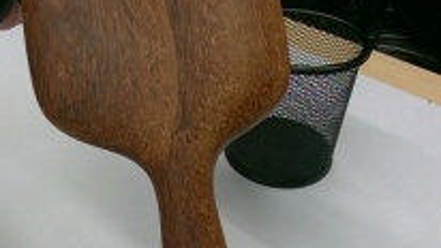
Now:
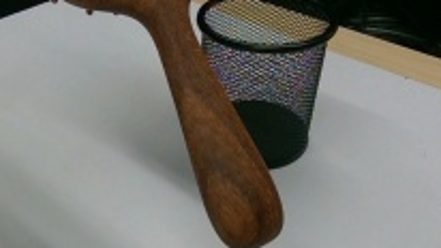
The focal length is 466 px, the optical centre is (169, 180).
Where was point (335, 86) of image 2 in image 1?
[359, 107]
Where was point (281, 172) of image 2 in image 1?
[304, 191]
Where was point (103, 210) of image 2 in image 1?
[125, 222]
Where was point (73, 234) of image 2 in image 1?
[95, 244]
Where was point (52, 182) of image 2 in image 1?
[74, 190]
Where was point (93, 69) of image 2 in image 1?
hidden
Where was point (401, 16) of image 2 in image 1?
[414, 34]
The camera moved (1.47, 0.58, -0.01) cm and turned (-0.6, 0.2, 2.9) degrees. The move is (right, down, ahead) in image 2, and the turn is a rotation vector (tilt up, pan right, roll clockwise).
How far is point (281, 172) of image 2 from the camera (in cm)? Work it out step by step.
Match in image 1: (304, 191)
Lens distortion: small
Corrected for the turn = (304, 191) rotated by (0.6, -0.2, -2.9) degrees = (302, 179)
Shift in x = 302 - 281 = 21 px
Pixels from centre = 302 - 169 = 133 px
Depth = (focal length × move right - pixels from centre × move ahead) / shift = (466 × 1.47 - 133 × (-0.01)) / 21 = (685.02 - (-1.33)) / 21 = 686.35 / 21 = 32.7 cm
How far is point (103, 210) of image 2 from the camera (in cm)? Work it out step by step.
Match in image 1: (125, 222)
Lens distortion: small
Corrected for the turn = (125, 222) rotated by (0.6, -0.2, -2.9) degrees = (125, 219)
Shift in x = 125 - 103 = 22 px
Pixels from centre = 125 - 169 = -44 px
Depth = (focal length × move right - pixels from centre × move ahead) / shift = (466 × 1.47 - (-44) × (-0.01)) / 22 = (685.02 - 0.44) / 22 = 684.58 / 22 = 31.1 cm
